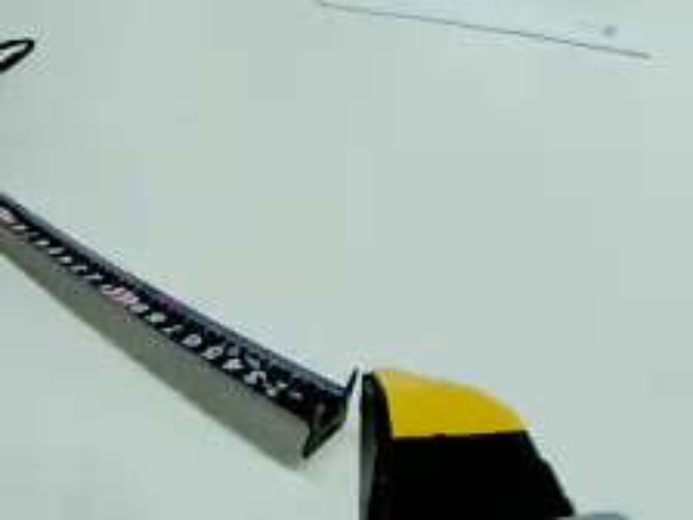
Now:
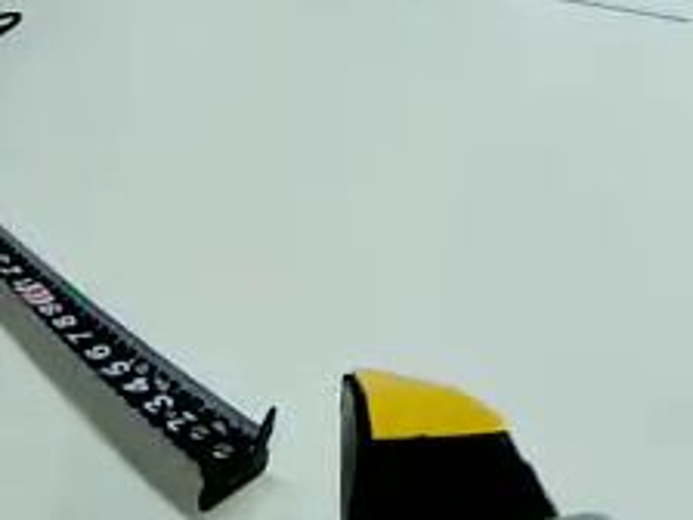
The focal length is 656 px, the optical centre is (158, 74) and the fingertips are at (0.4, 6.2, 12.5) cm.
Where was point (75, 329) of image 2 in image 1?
[165, 323]
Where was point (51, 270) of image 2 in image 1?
[129, 276]
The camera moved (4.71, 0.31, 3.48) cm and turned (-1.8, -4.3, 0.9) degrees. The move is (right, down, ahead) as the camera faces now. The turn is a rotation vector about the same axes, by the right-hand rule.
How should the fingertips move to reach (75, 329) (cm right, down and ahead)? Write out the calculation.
In image 1: (165, 323)
Lens distortion: large, but it mostly cancels out here
With the camera's turn undone = (165, 323) rotated by (1.8, 4.3, -0.9) degrees = (218, 300)
Disparity in x = 218 - 75 = 143 px
Pixels from centre = 218 - 158 = 60 px
Depth = (focal length * move right - pixels from centre * move ahead) / disparity = (656 * 4.71 - 60 * 3.48) / 143 = (3089.76 - 208.8) / 143 = 2880.96 / 143 = 20.1 cm
Right of the camera ~ -2.7 cm
Down from the camera ~ 8.3 cm
From the fingertips = (right, down, depth) - fingertips = (-2.7, 8.3, 20.1) - (0.4, 6.2, 12.5) = (-3.1, 2.1, 7.6) cm
Would the fingertips close on that exact spot? no
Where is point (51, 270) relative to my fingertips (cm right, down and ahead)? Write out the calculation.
In image 1: (129, 276)
Lens distortion: small
With the camera's turn undone = (129, 276) rotated by (1.8, 4.3, -0.9) degrees = (181, 254)
Disparity in x = 181 - 51 = 130 px
Pixels from centre = 181 - 158 = 23 px
Depth = (focal length * move right - pixels from centre * move ahead) / disparity = (656 * 4.71 - 23 * 3.48) / 130 = (3089.76 - 80.04) / 130 = 3009.72 / 130 = 23.2 cm
Right of the camera ~ -4.0 cm
Down from the camera ~ 7.2 cm
From the fingertips = (right, down, depth) - fingertips = (-4.0, 7.2, 23.2) - (0.4, 6.2, 12.5) = (-4.4, 1.0, 10.7) cm
Would the fingertips close on that exact spot? no
